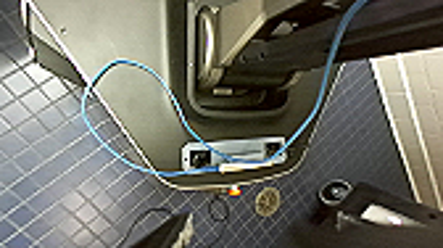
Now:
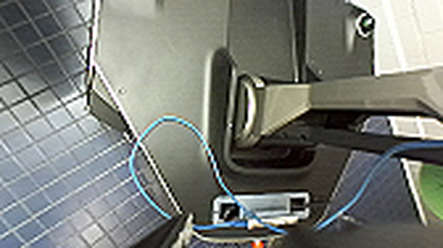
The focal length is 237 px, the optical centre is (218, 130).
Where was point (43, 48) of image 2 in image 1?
out of view
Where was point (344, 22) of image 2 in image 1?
out of view
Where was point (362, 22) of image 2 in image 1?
out of view
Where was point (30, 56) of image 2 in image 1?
out of view
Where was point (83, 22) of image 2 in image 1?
out of view
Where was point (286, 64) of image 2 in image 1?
out of view
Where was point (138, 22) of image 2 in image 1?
out of view
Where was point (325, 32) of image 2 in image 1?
out of view
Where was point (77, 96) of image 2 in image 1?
out of view
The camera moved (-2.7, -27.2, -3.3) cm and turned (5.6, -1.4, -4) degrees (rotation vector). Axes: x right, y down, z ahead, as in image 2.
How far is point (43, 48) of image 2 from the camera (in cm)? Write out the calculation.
Match in image 1: out of view, so can't triangulate
Depth by eye ≈ 58.9 cm
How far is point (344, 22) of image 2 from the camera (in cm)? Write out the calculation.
Match in image 1: out of view, so can't triangulate
Depth by eye ≈ 57.4 cm
